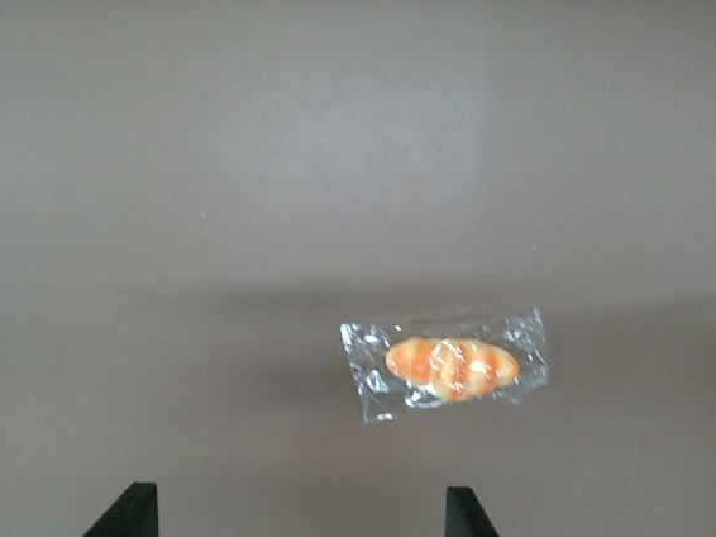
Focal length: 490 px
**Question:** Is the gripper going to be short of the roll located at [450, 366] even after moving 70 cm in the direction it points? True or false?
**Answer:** false

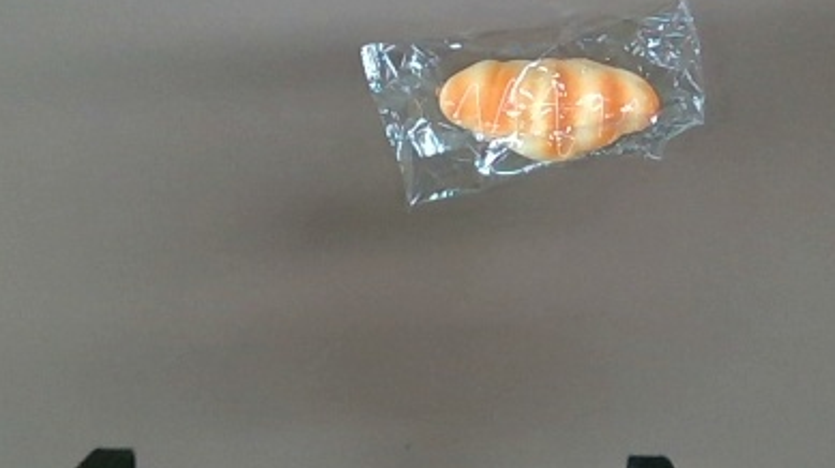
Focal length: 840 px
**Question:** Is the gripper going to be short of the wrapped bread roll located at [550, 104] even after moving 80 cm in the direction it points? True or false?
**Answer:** false

